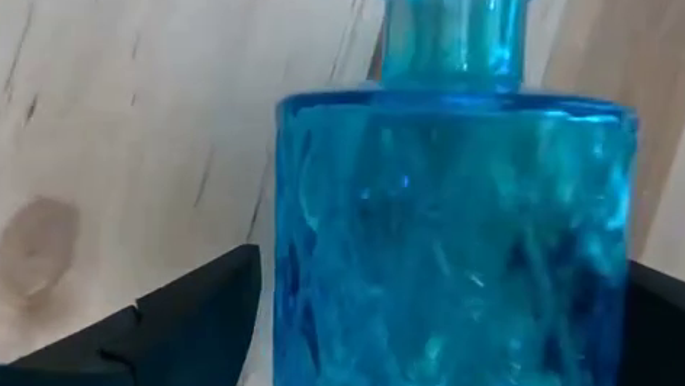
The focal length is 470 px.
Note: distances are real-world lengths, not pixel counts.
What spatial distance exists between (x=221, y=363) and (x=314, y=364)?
20 millimetres

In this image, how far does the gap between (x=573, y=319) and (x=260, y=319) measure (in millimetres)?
81

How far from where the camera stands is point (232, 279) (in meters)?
0.089

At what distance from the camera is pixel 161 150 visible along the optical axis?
0.388 ft

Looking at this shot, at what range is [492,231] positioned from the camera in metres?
0.067

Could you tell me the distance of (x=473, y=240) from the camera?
6.7 centimetres

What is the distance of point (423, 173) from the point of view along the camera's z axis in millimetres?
67

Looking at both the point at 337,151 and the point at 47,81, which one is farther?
the point at 47,81

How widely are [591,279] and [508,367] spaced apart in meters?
0.019

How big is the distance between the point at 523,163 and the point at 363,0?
70 millimetres

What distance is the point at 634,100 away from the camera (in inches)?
4.91

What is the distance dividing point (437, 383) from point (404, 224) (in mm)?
25

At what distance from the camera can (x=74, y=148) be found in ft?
0.383

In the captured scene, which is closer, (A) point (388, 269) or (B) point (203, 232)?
(A) point (388, 269)

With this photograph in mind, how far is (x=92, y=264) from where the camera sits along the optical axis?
121 mm

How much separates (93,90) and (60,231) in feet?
0.117

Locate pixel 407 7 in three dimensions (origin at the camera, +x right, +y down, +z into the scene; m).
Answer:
(0.011, -0.031, 0.077)

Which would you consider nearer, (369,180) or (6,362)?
(369,180)

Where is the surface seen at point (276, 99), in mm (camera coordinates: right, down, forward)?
(-16, -24, 119)

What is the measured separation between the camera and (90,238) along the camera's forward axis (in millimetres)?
120

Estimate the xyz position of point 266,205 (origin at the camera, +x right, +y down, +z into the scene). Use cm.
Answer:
(-1.9, 0.3, 12.2)
